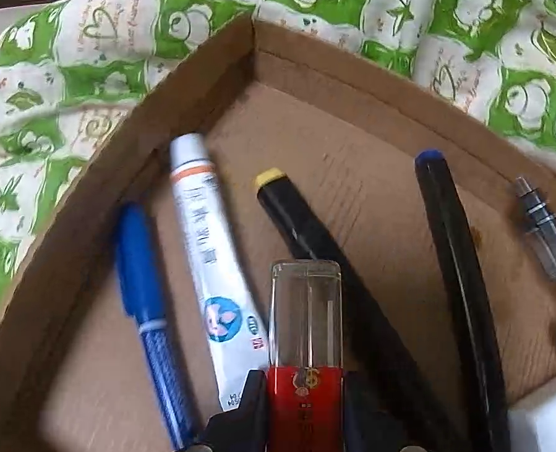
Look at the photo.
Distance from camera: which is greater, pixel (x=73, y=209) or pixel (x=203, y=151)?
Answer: pixel (x=203, y=151)
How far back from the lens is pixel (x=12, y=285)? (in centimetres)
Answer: 9.3
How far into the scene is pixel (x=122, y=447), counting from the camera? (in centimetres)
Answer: 10.9
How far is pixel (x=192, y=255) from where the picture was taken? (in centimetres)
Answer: 13.4
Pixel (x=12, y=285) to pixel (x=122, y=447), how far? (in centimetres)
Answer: 6.8
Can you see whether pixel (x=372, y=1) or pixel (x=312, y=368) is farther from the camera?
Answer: pixel (x=372, y=1)
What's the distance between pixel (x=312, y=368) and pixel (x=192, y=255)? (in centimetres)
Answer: 5.8
